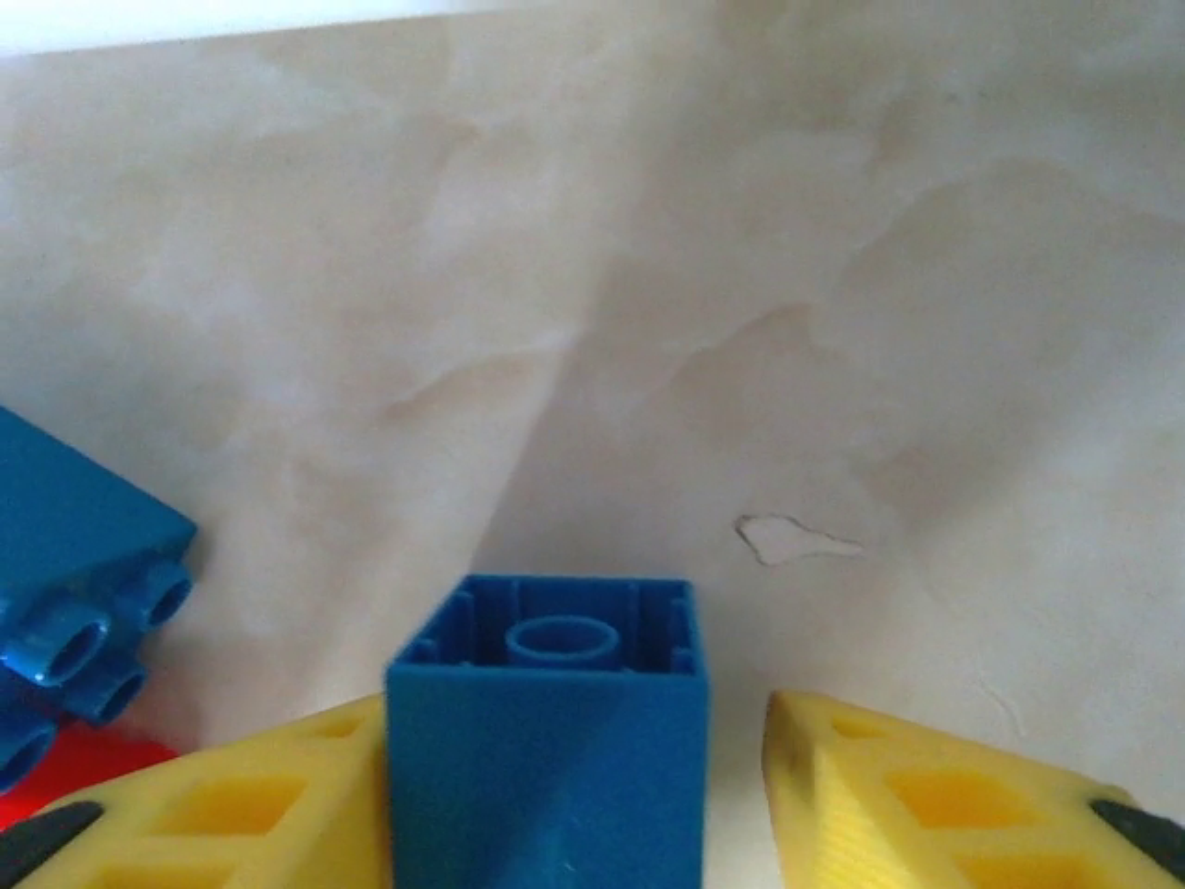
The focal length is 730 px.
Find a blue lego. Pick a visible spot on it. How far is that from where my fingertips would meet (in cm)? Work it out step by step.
Where the fingertips would meet: pixel (597, 727), depth ≈ 9.3 cm
Blue lego: pixel (548, 699), depth ≈ 7.0 cm
Ahead = object depth - fingertip depth = 7.0 - 9.3 = -2.3 cm
Right of the fingertips ≈ -0.5 cm
Down from the fingertips ≈ -1.2 cm
Distance = √(ahead² + right² + down²) = √((-2.3)² + (-0.5)² + (-1.2)²) = 2.6 cm
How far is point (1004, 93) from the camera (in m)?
0.09
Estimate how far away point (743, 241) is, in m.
0.09
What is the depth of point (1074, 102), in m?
0.09
